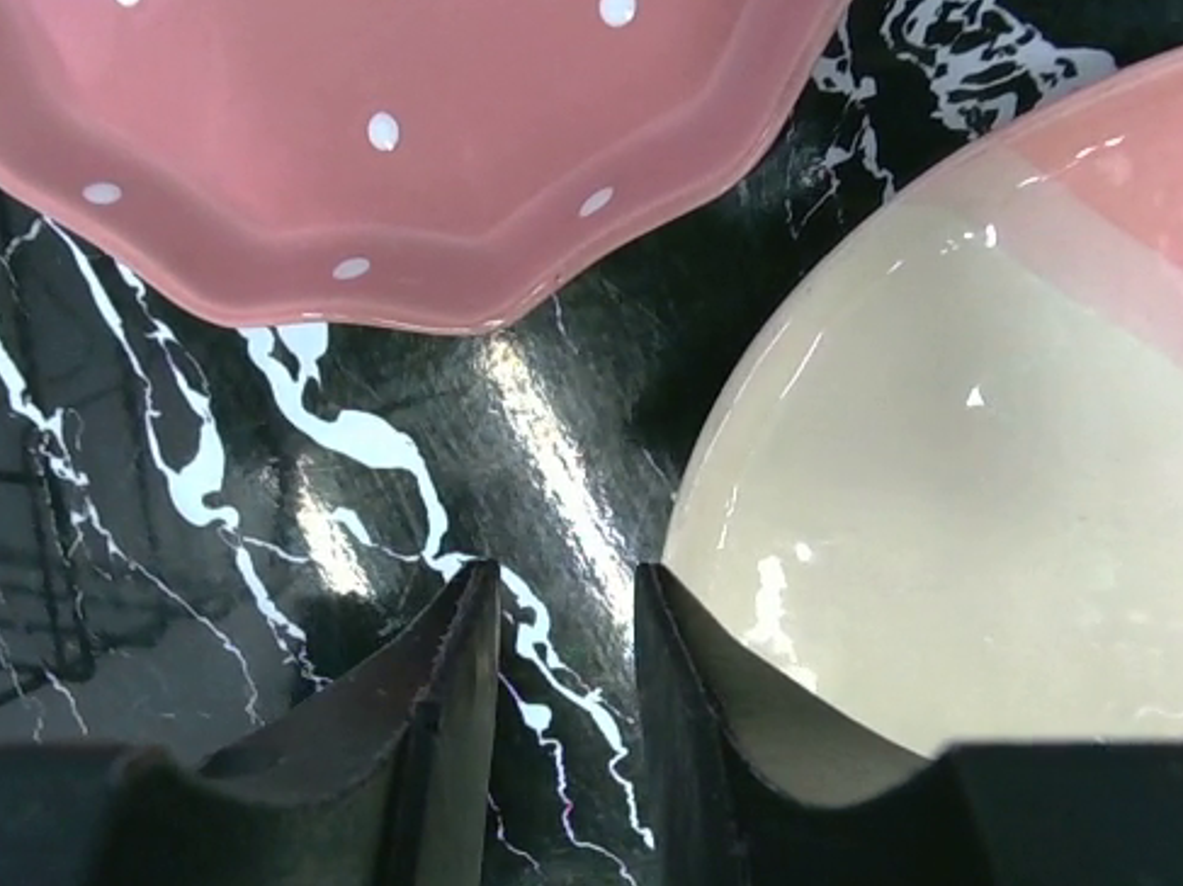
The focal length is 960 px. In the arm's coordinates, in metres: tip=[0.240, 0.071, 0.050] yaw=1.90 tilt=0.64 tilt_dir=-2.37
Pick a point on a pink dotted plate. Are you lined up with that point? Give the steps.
Pink dotted plate: pixel (368, 95)
Spot straight below the gripper: (630, 499)
Error right in the picture ≈ -0.044 m
Error up in the picture ≈ 0.074 m
Picture right, in the arm's axes = (cos(yaw), sin(yaw)) = (cos(1.90), sin(1.90)) = (-0.323, 0.946)
Picture up, in the arm's axes = (-sin(yaw), cos(yaw)) = (-0.946, -0.323)
Move = error right · picture right + error up · picture up = -0.044 · (-0.323, 0.946) + 0.074 · (-0.946, -0.323) = (-0.056, -0.066) m
New position = tip + move = (0.240, 0.071) + (-0.056, -0.066) = (0.184, 0.005) m
Length of the move = √((-0.056)² + (-0.066)²) = 0.087 m
Lined up (within 0.02 m)? 0.087 ≥ 0.02, so no
